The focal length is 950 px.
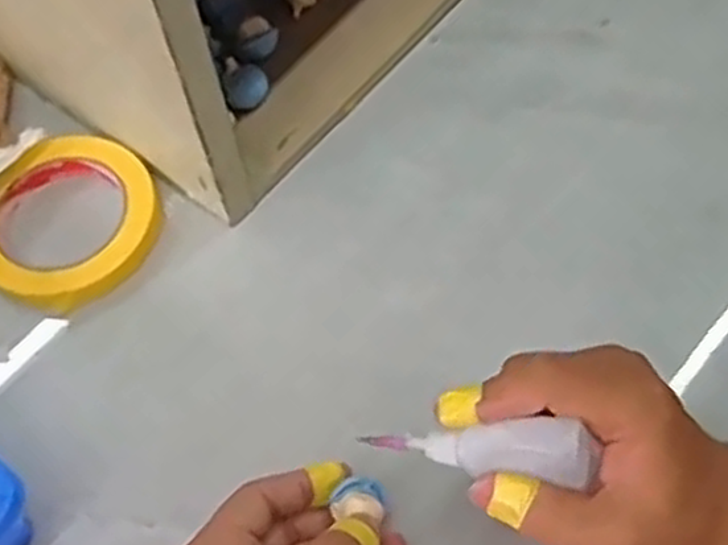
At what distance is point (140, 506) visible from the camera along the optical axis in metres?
0.476

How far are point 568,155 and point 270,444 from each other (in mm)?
247

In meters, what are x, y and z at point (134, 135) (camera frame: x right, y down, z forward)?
(-0.135, -0.079, 0.567)

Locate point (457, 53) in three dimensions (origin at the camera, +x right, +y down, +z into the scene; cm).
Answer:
(6.0, -13.7, 61.9)

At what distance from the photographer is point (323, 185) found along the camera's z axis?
0.572 meters

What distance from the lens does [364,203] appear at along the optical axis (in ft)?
1.860

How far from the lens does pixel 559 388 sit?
1.234 ft

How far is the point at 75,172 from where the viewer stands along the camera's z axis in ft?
1.913

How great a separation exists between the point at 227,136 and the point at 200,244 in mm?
77

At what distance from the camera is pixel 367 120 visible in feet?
1.934

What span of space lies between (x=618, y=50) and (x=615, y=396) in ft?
0.986

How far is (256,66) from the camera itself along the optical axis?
0.594 m

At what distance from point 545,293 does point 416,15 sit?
21.2cm

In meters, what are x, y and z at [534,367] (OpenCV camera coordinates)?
(0.069, 0.039, 0.381)

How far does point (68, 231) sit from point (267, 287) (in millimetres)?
124

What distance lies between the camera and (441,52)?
61.9cm

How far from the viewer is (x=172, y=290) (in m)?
0.542
